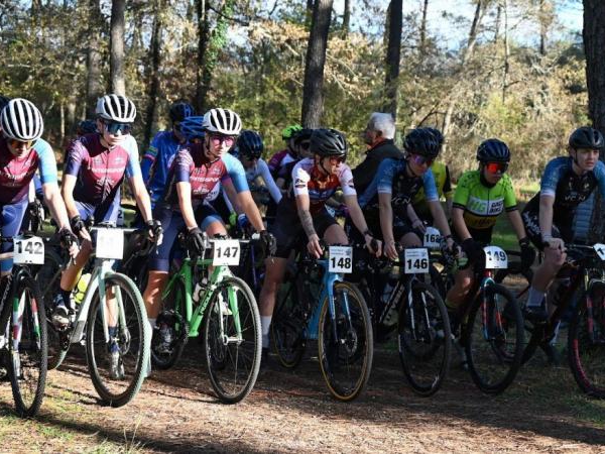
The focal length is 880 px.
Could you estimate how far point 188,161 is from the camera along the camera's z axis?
686cm

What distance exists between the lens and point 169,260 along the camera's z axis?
24.2ft

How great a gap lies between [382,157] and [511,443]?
3.98 m

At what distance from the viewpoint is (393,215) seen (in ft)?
26.3

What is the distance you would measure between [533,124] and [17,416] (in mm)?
35153

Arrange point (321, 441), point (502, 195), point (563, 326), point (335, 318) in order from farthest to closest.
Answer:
point (563, 326)
point (502, 195)
point (335, 318)
point (321, 441)

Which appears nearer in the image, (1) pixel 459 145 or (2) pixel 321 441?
(2) pixel 321 441

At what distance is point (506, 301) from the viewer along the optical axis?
22.7 feet

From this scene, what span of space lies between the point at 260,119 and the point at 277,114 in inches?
25.8

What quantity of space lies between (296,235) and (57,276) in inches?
79.3

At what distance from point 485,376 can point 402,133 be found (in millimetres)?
26201

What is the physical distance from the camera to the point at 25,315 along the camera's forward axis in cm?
587

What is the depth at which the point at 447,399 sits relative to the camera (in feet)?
22.3

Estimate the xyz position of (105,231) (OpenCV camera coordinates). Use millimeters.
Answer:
(-1348, 31, 5981)

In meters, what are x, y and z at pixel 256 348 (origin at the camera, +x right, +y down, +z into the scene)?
(-0.32, 0.84, 6.05)

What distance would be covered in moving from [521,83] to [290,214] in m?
34.2

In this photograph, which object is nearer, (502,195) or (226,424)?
(226,424)

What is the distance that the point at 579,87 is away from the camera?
4118 centimetres

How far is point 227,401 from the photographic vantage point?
6310 millimetres

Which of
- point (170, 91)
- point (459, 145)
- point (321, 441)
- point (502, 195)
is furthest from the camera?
point (459, 145)

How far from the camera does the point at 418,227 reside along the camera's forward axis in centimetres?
804

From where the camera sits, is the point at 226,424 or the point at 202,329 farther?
the point at 202,329

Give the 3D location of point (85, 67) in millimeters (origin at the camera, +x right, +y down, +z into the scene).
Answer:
(-7458, -5486, 30008)
